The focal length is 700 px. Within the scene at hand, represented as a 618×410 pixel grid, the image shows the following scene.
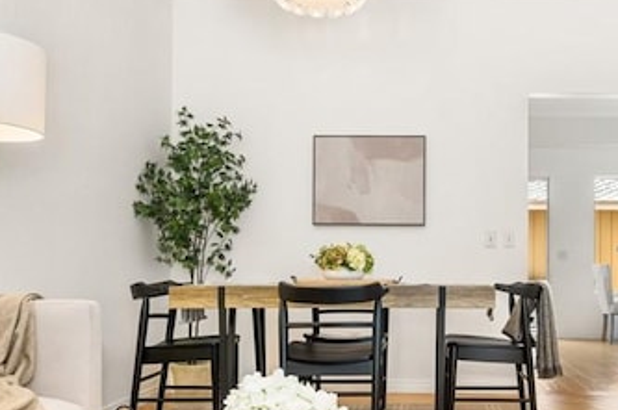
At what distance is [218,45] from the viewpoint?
16.7 feet

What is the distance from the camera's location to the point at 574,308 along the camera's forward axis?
811cm

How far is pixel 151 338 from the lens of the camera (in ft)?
15.1

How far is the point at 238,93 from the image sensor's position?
5.03 meters

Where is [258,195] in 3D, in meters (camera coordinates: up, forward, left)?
(0.06, 4.94, 0.33)

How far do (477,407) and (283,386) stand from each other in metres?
3.16

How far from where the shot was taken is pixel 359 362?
2984mm

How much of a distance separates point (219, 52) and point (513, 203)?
2264 millimetres

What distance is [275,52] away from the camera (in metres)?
5.01

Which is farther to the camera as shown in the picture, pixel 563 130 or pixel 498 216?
pixel 563 130

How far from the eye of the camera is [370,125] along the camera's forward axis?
4.86 metres

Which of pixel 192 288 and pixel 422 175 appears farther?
pixel 422 175

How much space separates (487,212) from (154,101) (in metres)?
2.30

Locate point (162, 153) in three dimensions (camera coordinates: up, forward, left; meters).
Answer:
(0.33, 4.88, 0.95)

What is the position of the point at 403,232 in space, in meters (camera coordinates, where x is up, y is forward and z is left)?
(-0.19, 4.78, -0.65)

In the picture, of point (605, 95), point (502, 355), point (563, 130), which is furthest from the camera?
point (563, 130)

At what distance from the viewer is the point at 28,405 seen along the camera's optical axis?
185 cm

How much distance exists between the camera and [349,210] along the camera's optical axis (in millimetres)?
4832

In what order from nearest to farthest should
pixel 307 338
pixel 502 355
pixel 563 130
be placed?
pixel 502 355 < pixel 307 338 < pixel 563 130

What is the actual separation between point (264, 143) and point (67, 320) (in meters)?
2.93

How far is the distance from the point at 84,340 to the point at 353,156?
2960 mm

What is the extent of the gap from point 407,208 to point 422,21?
4.24 ft

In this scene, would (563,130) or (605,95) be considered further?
(563,130)
